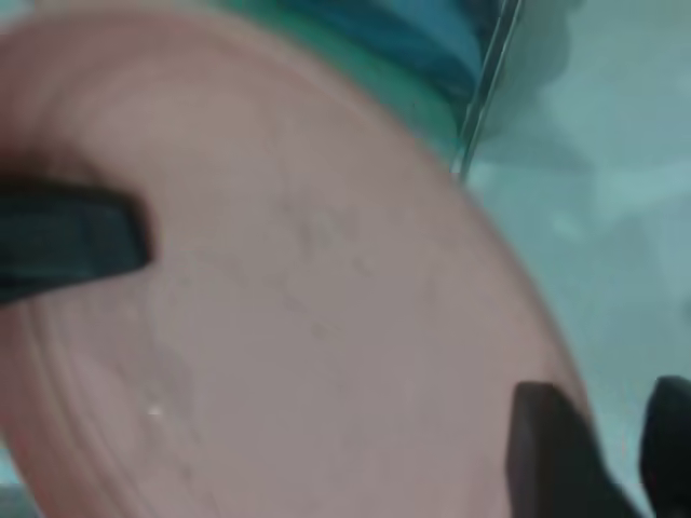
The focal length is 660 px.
- nearest pick (the spot at pixel <623, 341>, the spot at pixel <566, 501>): the spot at pixel <566, 501>
- nearer to lens (the spot at pixel <577, 453> / the spot at pixel <656, 199>): the spot at pixel <577, 453>
- the spot at pixel <612, 247> z-depth: 29.0 cm
- distance from camera to the spot at pixel <553, 399>: 11.2 cm
- depth of the spot at pixel <518, 206>: 34.3 cm
- Euclidean distance the spot at pixel <656, 199> to the spot at pixel <553, 399>: 19.5 cm
